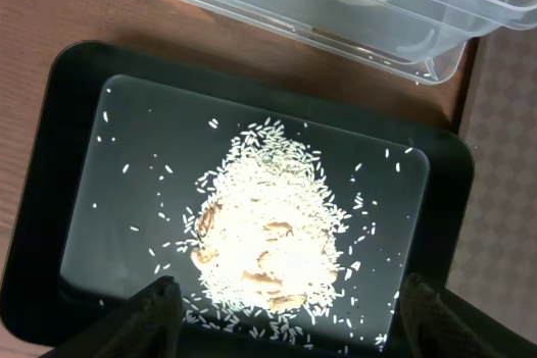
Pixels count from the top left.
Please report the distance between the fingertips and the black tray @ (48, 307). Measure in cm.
about 21.6 centimetres
